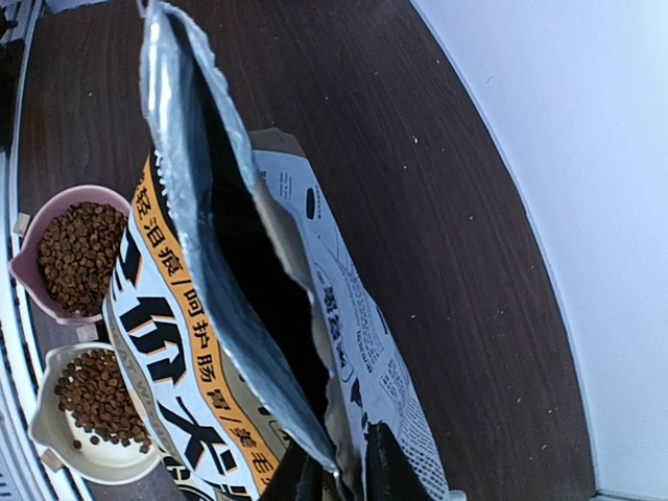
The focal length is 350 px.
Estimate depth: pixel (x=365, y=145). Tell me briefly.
Somewhere near 45.8 centimetres.

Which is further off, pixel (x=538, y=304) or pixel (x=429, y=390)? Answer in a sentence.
The farther one is pixel (x=538, y=304).

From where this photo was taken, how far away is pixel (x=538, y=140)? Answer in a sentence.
Pixel (x=538, y=140) sits about 51.3 centimetres away.

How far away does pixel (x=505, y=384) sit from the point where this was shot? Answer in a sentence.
I'd say 44.1 centimetres.

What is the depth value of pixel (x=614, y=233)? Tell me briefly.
43.0 centimetres or so.

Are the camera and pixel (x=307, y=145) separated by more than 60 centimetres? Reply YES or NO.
NO

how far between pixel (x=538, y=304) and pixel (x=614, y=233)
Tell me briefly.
About 16.9 centimetres.

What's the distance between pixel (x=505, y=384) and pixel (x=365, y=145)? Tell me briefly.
About 38.7 centimetres apart.

